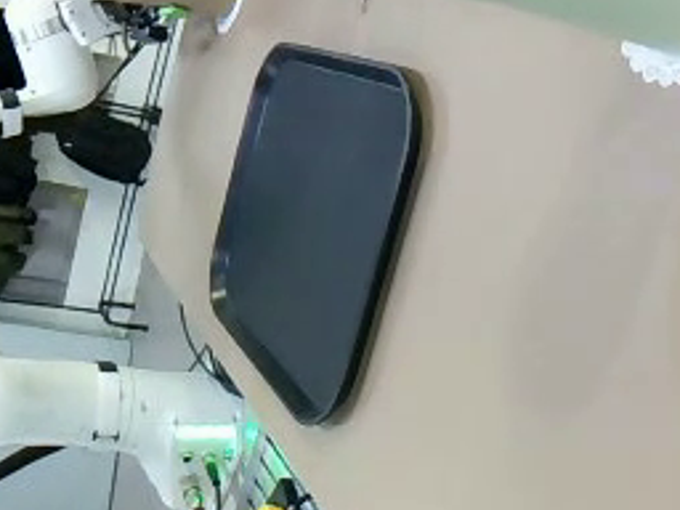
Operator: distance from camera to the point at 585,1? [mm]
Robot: 373 mm
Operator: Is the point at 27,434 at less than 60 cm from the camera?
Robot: no
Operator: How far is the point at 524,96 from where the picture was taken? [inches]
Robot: 21.0 in
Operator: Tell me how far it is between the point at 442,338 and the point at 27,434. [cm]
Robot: 71.5 cm
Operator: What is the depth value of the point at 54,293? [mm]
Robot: 4667 mm
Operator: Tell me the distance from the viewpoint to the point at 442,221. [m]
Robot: 0.589 m
